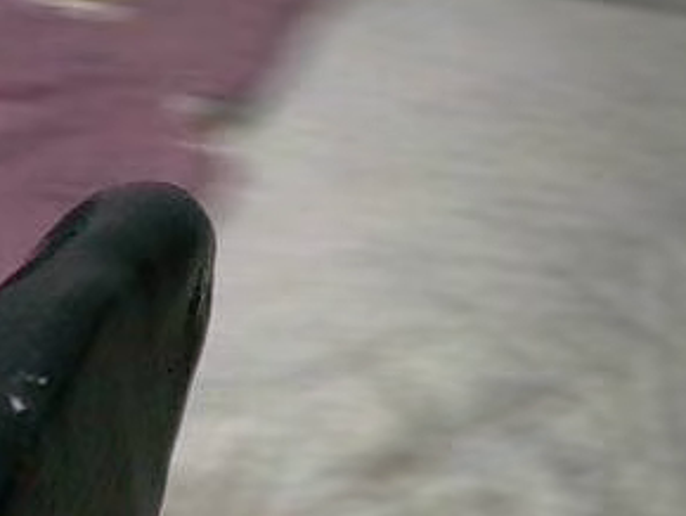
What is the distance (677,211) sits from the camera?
2.585 ft

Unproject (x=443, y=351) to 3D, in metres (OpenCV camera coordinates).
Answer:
(0.067, 0.061, 0.637)

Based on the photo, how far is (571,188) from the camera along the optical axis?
2.668 feet

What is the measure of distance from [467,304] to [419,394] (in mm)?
99

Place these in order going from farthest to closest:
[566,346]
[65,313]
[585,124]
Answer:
[585,124] → [566,346] → [65,313]

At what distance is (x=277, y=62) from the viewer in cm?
98.5

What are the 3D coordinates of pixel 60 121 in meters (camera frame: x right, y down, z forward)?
(-0.234, -0.115, 0.831)

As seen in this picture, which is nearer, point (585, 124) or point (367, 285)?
point (367, 285)

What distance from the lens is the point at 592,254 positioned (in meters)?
0.73

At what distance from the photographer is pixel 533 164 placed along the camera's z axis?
844 mm

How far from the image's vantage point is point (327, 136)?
868mm

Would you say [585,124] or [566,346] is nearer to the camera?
[566,346]

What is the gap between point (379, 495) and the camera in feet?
1.77

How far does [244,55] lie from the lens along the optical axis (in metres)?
0.96

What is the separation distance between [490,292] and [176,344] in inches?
24.02

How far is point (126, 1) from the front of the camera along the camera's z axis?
3.392 ft

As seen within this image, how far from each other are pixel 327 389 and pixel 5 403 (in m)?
0.55

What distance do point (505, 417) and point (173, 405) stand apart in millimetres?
513

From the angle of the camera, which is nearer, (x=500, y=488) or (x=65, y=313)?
(x=65, y=313)

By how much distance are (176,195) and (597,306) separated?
2.028ft

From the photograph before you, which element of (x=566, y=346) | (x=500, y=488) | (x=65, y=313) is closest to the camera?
(x=65, y=313)

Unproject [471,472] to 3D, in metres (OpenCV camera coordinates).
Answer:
(0.074, 0.121, 0.553)

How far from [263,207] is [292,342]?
164 millimetres
